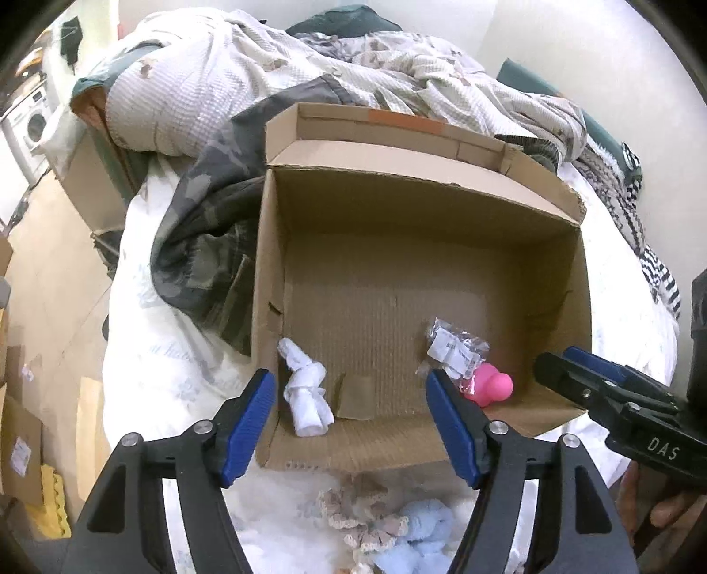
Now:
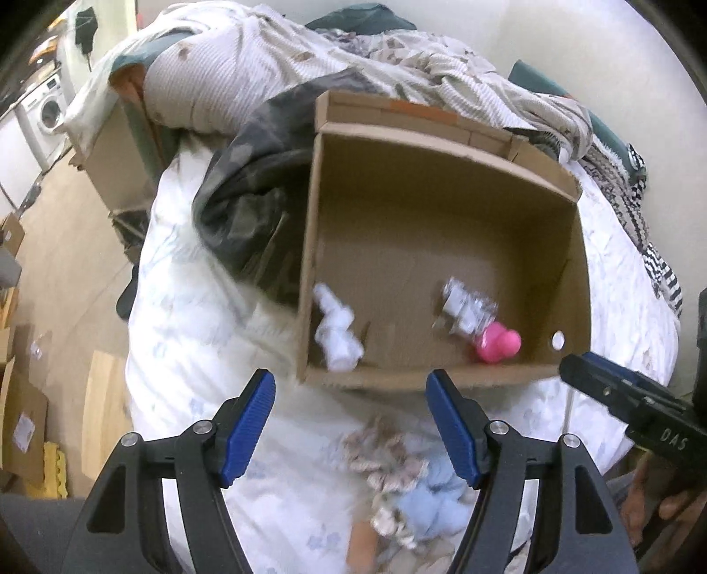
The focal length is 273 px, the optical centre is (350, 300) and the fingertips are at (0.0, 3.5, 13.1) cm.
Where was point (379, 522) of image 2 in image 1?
[358, 573]
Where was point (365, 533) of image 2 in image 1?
out of view
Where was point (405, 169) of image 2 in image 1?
[380, 200]
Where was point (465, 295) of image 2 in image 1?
[452, 337]
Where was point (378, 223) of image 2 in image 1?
[352, 259]
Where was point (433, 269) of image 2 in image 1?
[416, 308]
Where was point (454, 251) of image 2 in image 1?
[441, 285]
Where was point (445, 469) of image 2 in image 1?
[426, 524]
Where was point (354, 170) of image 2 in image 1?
[318, 202]
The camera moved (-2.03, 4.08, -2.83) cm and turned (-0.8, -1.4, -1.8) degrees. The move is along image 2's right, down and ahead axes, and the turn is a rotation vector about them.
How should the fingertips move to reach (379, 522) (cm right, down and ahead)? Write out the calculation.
Match in image 1: (358, 573)
Lens distortion: too large to triangulate
Depth by eye ≈ 16.2 cm
Right of the camera ≈ 2.3 cm
Down from the camera ≈ 17.5 cm
From the fingertips = (right, down, depth) - fingertips = (2.3, 17.5, 16.2) - (0.0, 3.5, 13.1) = (2.3, 14.0, 3.1) cm
Would closing now pinch that exact spot? no
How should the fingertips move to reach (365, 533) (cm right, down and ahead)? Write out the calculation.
Match in image 1: out of view, so can't triangulate
Depth by eye ≈ 17.7 cm
Right of the camera ≈ 1.3 cm
Down from the camera ≈ 20.8 cm
From the fingertips = (right, down, depth) - fingertips = (1.3, 20.8, 17.7) - (0.0, 3.5, 13.1) = (1.3, 17.3, 4.6) cm
Would closing now pinch that exact spot? no
